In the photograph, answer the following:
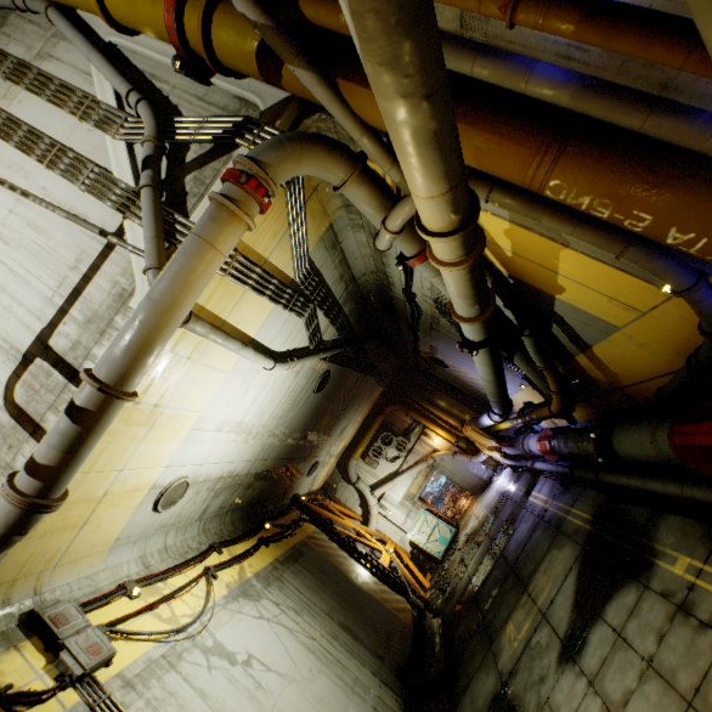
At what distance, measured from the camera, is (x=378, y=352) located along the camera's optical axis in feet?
54.3

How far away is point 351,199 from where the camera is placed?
5448mm

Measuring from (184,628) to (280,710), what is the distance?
84.5 inches

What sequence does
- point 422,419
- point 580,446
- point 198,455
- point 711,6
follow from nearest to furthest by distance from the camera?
point 711,6 → point 198,455 → point 580,446 → point 422,419

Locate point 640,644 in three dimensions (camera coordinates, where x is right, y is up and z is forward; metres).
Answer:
(3.54, -3.60, 4.90)

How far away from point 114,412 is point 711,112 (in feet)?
20.4

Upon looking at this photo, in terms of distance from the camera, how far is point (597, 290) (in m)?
5.40

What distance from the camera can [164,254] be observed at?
16.1ft

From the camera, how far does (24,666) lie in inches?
188

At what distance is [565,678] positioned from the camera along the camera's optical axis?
580 cm

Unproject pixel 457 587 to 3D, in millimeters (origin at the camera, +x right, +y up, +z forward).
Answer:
(3625, -8313, 13960)

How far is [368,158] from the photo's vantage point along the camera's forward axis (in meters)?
5.71

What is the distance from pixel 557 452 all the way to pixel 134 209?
35.8ft

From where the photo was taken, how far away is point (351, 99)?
14.4 ft

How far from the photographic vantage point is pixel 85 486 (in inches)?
218

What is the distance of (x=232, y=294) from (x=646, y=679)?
23.8ft

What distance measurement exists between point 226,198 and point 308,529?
43.6 ft

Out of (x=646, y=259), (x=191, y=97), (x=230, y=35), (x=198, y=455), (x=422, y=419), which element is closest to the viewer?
(x=646, y=259)

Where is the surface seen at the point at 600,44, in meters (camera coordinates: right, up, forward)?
(1.75, 2.23, 2.85)

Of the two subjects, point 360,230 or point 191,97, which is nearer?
point 191,97

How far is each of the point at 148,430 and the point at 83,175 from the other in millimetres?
3952

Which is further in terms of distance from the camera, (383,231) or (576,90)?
(383,231)

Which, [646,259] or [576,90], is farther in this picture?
[646,259]
